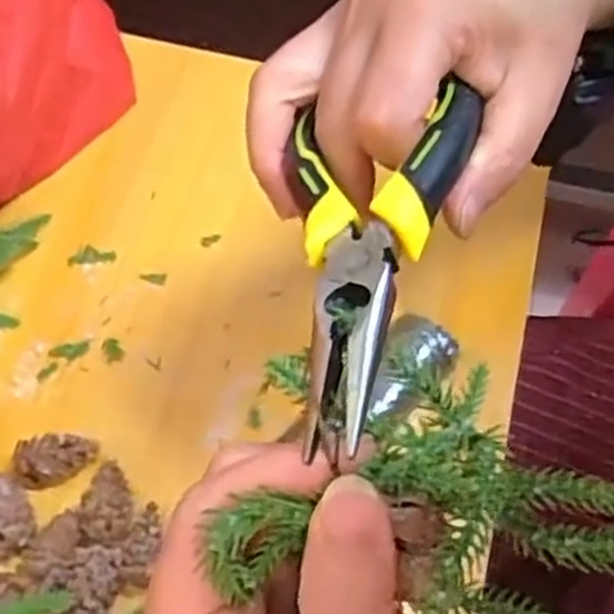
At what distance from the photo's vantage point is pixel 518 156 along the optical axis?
0.794 feet

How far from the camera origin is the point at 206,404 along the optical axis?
426 millimetres

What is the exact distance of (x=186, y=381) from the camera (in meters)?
0.432

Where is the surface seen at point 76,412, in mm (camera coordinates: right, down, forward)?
(-112, 51, 423)

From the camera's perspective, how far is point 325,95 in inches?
10.16

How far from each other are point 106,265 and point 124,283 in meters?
0.015

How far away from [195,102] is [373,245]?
0.318 meters

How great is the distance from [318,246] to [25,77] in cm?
27.6

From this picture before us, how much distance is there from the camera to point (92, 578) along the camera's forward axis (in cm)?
37.2

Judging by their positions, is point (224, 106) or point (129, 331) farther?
point (224, 106)

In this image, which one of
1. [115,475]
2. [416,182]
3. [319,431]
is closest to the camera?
[319,431]

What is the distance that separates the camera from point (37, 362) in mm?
436

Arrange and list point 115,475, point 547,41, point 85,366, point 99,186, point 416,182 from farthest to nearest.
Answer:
point 99,186, point 85,366, point 115,475, point 547,41, point 416,182

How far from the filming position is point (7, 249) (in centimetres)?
43.8

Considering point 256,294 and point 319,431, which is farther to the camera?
point 256,294

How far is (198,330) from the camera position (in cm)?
44.2

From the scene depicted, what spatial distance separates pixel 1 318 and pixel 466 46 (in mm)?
298

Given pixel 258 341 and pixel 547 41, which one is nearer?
pixel 547 41

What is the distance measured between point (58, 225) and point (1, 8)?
4.51 inches

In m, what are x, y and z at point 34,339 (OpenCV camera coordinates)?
(-0.138, 0.016, 0.440)

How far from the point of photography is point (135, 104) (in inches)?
19.75

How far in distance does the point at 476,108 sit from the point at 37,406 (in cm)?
27.4

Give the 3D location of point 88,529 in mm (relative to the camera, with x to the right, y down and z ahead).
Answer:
(-95, 97, 380)
